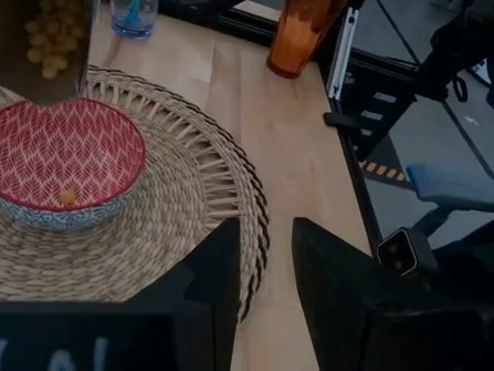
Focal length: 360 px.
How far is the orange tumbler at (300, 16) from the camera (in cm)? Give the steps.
Real size ~ 7.1 cm
Edges: (286, 7), (325, 33)
Apparent size = sqrt((325 - 286)**2 + (33 - 7)**2) = 47 px
Distance = focal length * real size / apparent size = 360 * 7.1 / 47 = 54.4 cm
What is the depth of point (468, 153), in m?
2.489
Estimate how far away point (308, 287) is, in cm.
8.9
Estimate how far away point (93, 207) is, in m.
0.251
